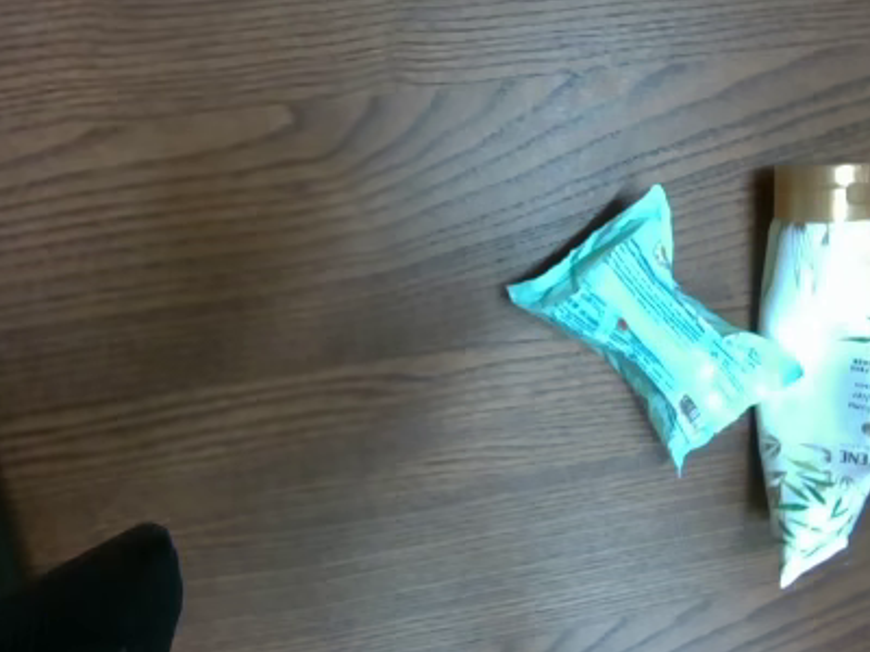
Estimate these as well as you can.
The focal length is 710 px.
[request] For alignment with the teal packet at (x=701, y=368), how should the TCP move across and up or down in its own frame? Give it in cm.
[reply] 8 right; 10 down
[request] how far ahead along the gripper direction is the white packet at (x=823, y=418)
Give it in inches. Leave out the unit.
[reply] 9
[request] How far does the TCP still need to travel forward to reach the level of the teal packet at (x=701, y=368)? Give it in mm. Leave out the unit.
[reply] 215
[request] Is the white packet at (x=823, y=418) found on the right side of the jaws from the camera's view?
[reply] yes
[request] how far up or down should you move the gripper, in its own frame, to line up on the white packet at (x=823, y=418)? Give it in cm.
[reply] 12 down
